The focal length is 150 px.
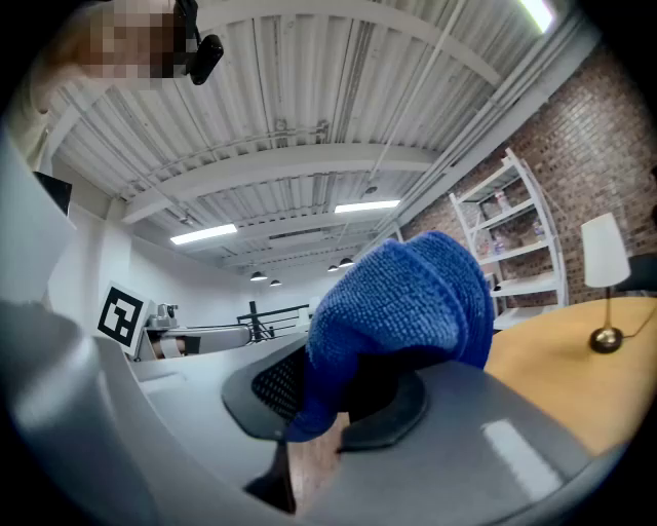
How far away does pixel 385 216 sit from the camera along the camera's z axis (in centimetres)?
365.7

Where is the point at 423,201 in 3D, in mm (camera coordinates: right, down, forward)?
(1993, -1186, 2880)

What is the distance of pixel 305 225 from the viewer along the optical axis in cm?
345.2

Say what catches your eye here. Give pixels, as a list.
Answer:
- blue cloth (402, 307)

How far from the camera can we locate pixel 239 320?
10.130ft

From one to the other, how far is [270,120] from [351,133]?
99.4 centimetres

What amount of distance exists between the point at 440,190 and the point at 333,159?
214.8 cm

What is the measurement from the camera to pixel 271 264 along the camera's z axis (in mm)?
5084

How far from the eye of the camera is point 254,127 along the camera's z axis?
4.229ft

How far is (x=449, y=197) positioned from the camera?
7.523 ft

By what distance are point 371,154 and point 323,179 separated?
899 mm

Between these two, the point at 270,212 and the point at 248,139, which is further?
the point at 270,212

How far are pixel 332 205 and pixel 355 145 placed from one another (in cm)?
159.9

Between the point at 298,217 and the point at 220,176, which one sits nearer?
the point at 220,176

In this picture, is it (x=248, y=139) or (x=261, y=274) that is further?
(x=261, y=274)

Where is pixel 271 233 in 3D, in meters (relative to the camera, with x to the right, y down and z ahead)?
(-1.285, -0.545, 3.330)

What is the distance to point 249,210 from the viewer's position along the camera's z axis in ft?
8.877

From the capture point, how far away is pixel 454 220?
7.546 ft
